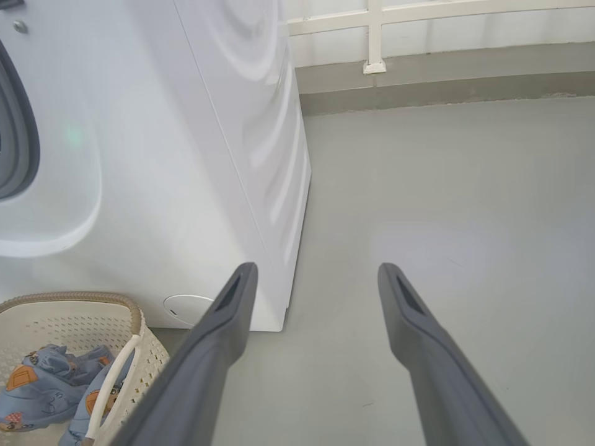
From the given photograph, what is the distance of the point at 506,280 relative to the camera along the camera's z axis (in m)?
0.45

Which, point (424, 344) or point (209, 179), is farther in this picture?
point (209, 179)

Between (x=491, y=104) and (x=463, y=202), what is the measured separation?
45.0 centimetres

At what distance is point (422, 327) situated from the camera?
0.244 feet

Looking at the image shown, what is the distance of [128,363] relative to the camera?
0.38m

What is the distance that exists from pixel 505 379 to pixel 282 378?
0.28 metres

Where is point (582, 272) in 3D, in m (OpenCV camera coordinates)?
(0.433, 0.076, 0.436)

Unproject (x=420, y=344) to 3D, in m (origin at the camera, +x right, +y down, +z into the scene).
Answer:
(0.029, 0.029, 0.071)

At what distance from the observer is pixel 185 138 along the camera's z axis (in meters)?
0.23

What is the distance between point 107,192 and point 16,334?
0.36m

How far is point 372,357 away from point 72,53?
439 millimetres

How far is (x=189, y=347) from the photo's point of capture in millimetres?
71

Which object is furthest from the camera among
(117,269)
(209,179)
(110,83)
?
(117,269)

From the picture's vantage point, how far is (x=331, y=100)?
93.9 cm

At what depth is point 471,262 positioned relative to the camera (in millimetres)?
489

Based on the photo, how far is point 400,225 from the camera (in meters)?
0.58

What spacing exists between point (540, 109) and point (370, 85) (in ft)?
1.53

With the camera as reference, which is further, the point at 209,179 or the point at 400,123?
the point at 400,123

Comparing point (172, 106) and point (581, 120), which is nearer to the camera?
point (172, 106)

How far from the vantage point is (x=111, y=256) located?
0.35 m

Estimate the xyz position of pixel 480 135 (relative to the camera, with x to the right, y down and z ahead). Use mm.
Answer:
(460, -220, 747)

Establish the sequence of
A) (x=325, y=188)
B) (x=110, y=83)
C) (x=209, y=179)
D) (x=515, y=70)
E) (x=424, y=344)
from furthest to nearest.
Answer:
(x=515, y=70), (x=325, y=188), (x=209, y=179), (x=110, y=83), (x=424, y=344)

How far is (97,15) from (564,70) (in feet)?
3.53
